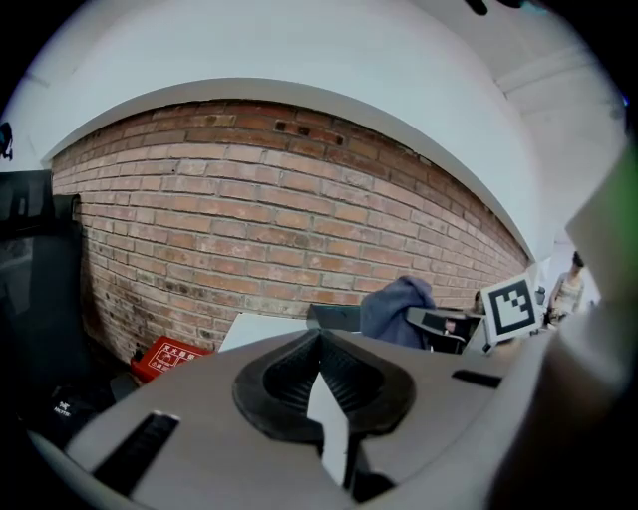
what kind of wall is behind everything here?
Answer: it's a brick wall with a white painted section above it.
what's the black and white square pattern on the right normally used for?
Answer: it looks like a fiducial marker, which helps cameras work out position and orientation.
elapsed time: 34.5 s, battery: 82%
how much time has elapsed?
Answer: 34.5 seconds have elapsed.
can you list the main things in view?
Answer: gripper, brick wall, red box, dark bluish fabric-like bundle, black and white marker, person
The point at (398, 309) or the spot at (431, 315), farther from camera?
Answer: The point at (398, 309).
